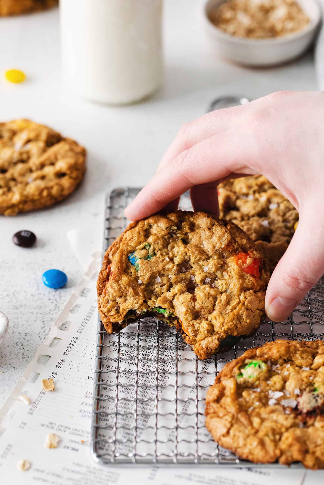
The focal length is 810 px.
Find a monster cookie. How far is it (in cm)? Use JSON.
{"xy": [184, 279], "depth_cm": 42.3}
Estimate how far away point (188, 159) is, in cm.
42.0
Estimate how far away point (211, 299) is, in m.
0.415
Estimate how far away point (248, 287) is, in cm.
41.8
